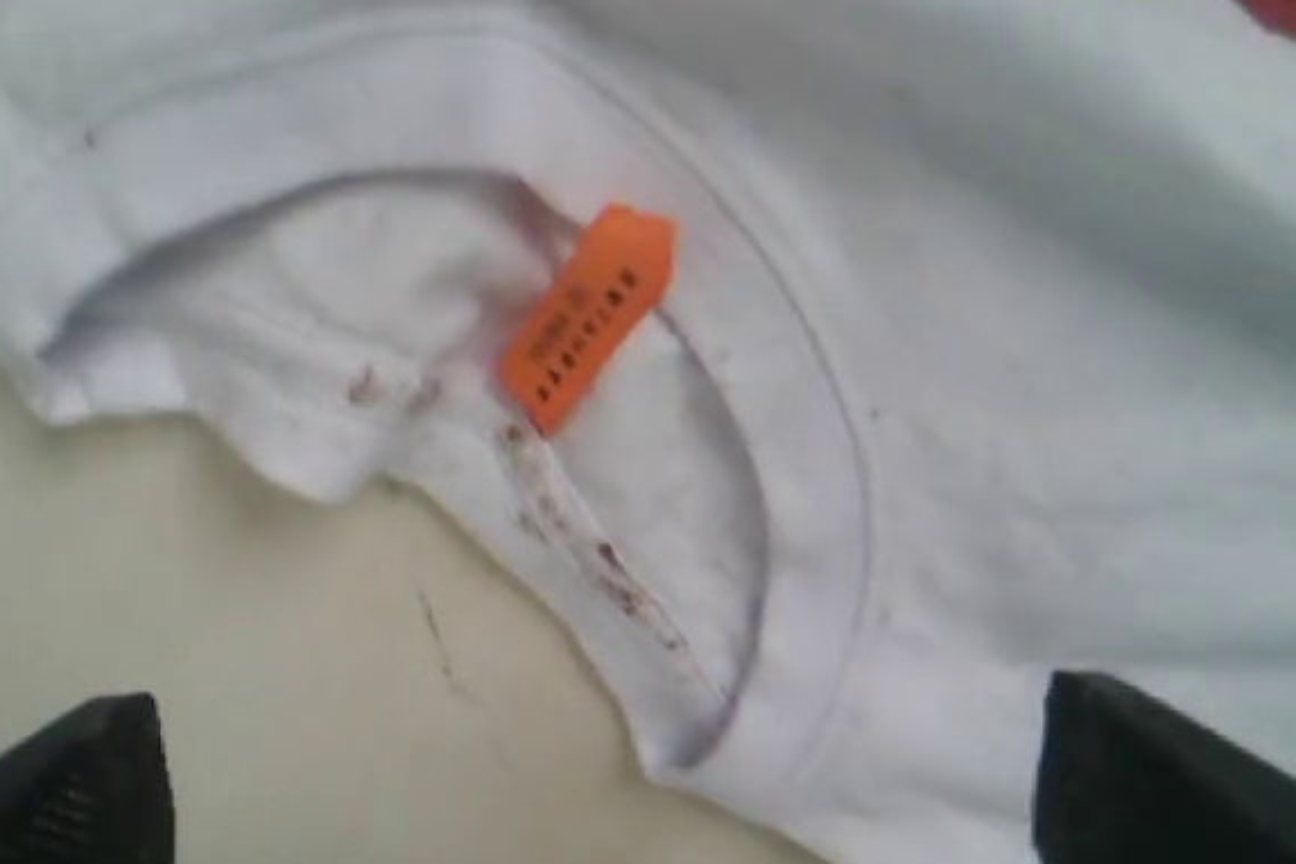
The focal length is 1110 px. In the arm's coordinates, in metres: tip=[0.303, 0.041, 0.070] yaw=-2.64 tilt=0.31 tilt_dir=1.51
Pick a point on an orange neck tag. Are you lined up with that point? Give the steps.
Orange neck tag: pixel (591, 315)
Going straight down, the gripper lands at: (681, 361)
Offset right in the picture ≈ -0.014 m
Offset up in the picture ≈ 0.009 m
Picture right, in the arm's axes = (cos(yaw), sin(yaw)) = (cos(-2.64), sin(-2.64)) = (-0.877, -0.481)
Picture up, in the arm's axes = (-sin(yaw), cos(yaw)) = (0.481, -0.877)
Move = offset right · picture right + offset up · picture up = -0.014 · (-0.877, -0.481) + 0.009 · (0.481, -0.877) = (0.017, -0.001) m
New position = tip + move = (0.303, 0.041) + (0.017, -0.001) = (0.320, 0.040) m
Length of the move = √(0.017² + (-0.001)²) = 0.017 m
Lined up (within 0.02 m)? 0.017 < 0.02, so yes
